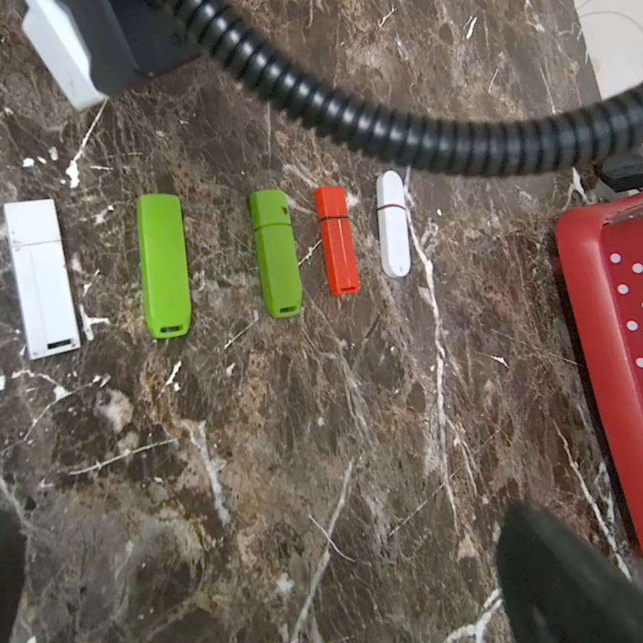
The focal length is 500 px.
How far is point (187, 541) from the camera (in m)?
0.209
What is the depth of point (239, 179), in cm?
25.4
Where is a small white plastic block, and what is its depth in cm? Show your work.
Position in the image: (36, 242)
Endpoints: (27, 202), (55, 353)
Span in pixels = sqrt((55 - 27)^2 + (353 - 202)^2) = 154 px
Real span ≈ 5.5 cm
Depth = focal length * real span / span in pixels = 500 * 5.5 / 154 = 17.9 cm
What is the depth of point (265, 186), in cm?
26.1
